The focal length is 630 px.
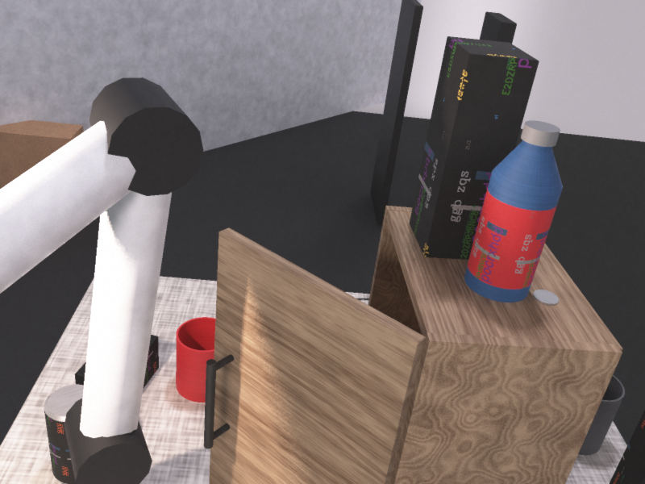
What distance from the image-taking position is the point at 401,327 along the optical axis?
0.537 metres

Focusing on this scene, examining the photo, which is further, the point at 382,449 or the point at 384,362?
the point at 382,449

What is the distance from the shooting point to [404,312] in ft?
2.672

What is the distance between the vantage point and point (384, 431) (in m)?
0.579

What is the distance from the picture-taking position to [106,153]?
0.496m

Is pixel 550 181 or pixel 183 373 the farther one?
pixel 183 373

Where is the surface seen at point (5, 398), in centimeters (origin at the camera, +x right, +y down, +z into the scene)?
(-105.2, 51.7, 208.3)

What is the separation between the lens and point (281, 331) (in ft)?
2.075

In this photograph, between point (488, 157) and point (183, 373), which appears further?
point (183, 373)

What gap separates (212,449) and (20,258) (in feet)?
1.416

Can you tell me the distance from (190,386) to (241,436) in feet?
0.851

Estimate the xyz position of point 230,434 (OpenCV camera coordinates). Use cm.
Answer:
(-11.0, 23.2, 75.7)

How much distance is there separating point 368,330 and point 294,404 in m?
0.155

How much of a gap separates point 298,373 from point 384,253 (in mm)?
205

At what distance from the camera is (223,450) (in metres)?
0.780

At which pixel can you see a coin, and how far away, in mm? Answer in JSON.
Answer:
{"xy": [545, 297], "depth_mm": 604}

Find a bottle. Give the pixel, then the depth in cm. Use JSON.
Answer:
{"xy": [516, 217], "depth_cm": 55.0}

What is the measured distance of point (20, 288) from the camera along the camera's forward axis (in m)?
2.621

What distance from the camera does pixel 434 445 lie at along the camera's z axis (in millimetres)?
585

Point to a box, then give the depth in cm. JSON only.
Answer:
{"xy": [468, 139], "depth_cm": 59.0}
